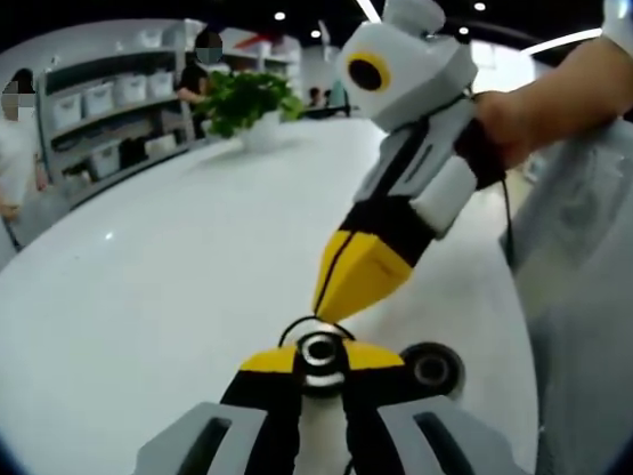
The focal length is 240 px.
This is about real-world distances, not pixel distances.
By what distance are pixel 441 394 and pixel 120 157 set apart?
8.102 ft

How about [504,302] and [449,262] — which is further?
[449,262]

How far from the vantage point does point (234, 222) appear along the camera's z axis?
0.31 meters

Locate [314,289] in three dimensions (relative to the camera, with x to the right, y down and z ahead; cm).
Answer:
(-0.2, 4.2, 19.3)

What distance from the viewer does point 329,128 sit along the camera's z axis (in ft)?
3.80

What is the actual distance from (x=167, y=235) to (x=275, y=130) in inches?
22.66

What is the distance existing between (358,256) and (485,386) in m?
0.12

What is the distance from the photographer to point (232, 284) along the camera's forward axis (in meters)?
0.20

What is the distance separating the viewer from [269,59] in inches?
115.01

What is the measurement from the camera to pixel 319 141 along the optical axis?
811mm

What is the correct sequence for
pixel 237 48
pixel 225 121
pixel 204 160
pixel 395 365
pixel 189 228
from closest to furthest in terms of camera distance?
pixel 395 365 → pixel 189 228 → pixel 225 121 → pixel 204 160 → pixel 237 48

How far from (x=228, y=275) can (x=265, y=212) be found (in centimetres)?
13.2

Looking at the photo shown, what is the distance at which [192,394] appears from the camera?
0.370 ft

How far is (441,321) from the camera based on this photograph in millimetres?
148

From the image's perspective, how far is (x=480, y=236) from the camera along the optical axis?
0.752 ft

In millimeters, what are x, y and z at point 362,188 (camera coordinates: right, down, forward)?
(30, -31, 153)

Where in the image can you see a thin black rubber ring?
(287, 330)

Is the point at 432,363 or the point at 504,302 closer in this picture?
the point at 432,363
